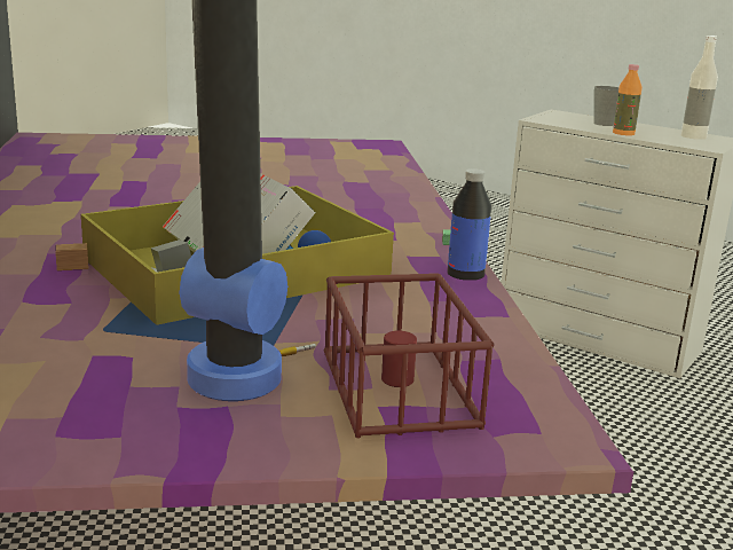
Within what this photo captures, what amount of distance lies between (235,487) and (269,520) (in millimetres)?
1213

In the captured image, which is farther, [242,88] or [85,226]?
[85,226]

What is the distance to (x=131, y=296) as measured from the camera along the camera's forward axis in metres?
1.33

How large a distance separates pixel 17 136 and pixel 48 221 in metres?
0.70

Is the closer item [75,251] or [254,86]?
[254,86]

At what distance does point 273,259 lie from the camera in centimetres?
134.0

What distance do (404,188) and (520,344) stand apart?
0.78m

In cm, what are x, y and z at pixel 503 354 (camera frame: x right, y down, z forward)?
(18.3, 10.7, 123.1)

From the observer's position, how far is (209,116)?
3.186ft

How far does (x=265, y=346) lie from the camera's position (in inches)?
44.80

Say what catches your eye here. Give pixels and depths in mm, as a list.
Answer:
- bottle (470, 229): 1453 mm
- block (171, 256): 1325 mm
- cylinder (395, 360): 1115 mm

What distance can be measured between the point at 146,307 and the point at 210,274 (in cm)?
27.4

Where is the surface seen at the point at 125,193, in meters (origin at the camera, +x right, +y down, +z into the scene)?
(-0.485, -0.165, 1.848)

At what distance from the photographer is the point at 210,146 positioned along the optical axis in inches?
38.74

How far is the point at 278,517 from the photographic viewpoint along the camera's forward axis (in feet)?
6.89

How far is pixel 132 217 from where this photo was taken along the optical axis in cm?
151.1

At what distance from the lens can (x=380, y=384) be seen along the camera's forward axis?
1.13 meters

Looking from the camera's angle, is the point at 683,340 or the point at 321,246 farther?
the point at 683,340
